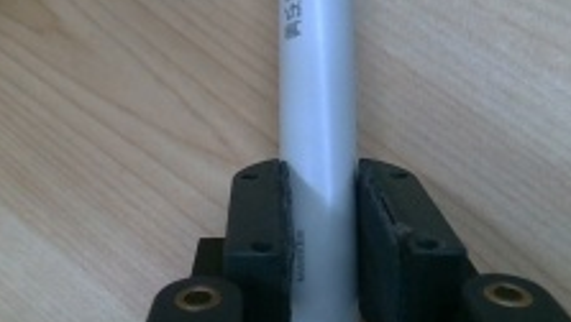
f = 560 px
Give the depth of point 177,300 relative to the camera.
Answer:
69 millimetres.
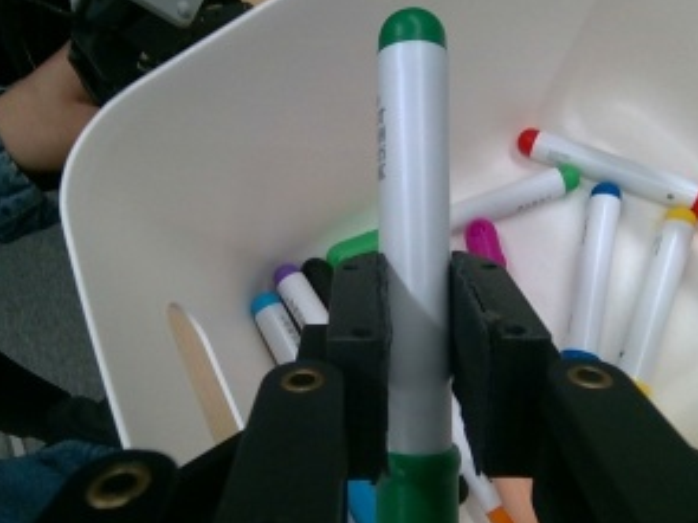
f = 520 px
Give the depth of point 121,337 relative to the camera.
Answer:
136 millimetres.
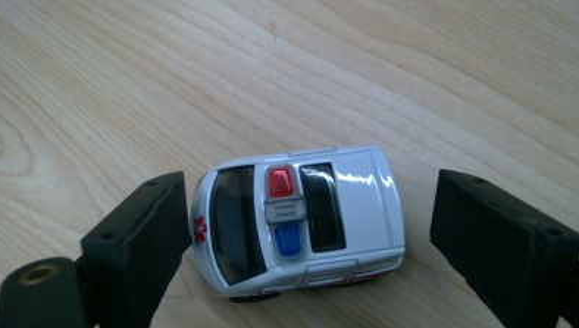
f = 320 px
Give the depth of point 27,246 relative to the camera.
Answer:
107 millimetres.
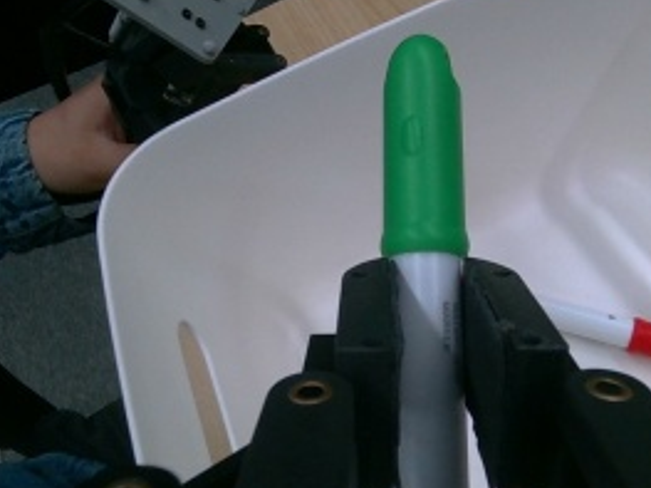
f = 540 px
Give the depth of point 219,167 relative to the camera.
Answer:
211 millimetres.
